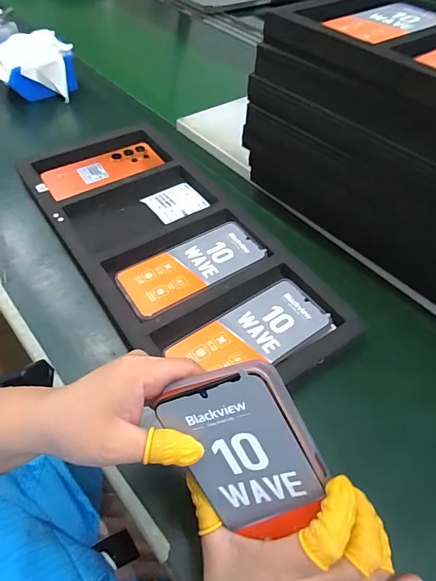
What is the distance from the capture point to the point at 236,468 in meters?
0.23

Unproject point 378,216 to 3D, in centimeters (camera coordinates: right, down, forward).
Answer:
(18.0, -8.3, 43.8)

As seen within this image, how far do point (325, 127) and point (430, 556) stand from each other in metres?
0.40

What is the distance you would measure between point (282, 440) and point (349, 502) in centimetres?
4.5

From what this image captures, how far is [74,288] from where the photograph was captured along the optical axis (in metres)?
0.46

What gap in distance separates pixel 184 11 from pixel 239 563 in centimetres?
131.5

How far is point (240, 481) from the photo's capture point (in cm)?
23.4

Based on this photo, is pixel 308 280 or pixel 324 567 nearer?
pixel 324 567

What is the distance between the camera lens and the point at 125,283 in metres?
0.45

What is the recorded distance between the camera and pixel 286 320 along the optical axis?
417 mm

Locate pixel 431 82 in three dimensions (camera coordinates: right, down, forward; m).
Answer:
(0.174, -0.169, 0.316)

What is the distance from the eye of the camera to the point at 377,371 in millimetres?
403

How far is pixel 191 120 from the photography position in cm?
67.6

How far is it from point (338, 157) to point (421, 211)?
103mm

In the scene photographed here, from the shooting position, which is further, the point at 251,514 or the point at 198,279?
the point at 198,279

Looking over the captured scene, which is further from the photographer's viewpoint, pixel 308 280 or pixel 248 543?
pixel 308 280

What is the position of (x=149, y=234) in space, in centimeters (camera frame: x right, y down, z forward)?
(-8.6, -7.0, 48.6)

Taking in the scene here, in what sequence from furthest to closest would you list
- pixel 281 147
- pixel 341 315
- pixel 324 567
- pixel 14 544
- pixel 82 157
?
pixel 82 157 → pixel 281 147 → pixel 341 315 → pixel 14 544 → pixel 324 567

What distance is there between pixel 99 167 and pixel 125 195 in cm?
7.3

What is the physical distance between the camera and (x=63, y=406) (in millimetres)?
238

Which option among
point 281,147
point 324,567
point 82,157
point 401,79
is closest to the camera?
point 324,567

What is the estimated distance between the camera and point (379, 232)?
45.3 centimetres

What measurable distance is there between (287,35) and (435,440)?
0.42m
